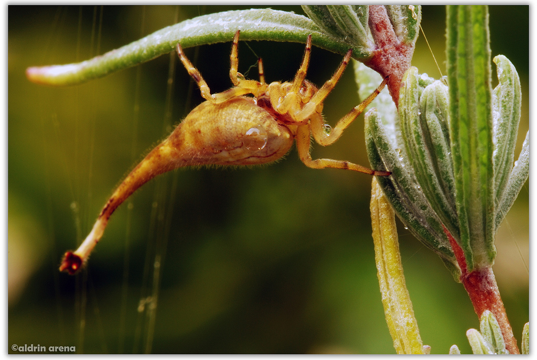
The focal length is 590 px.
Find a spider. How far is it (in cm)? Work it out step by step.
Pixel: (239, 132)
Endpoints: (62, 261), (387, 78)
Size in pixels = √((387 − 62)² + (261 − 78)²) = 373 px
True size ≈ 2.8 cm
Depth = focal length × true size ÷ size in pixels = 590 × 2.8 ÷ 373 = 4.4 cm
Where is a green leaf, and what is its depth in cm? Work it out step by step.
Pixel: (195, 38)
Endpoints: (26, 73), (370, 54)
Size in pixels = √((370 − 26)² + (73 − 54)²) = 345 px
True size ≈ 2.4 cm
Depth = focal length × true size ÷ size in pixels = 590 × 2.4 ÷ 345 = 4.1 cm
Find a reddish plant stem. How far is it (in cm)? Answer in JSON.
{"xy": [484, 293], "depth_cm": 3.5}
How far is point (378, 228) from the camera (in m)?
0.038
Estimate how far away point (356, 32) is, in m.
0.037
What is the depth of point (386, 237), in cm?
3.8
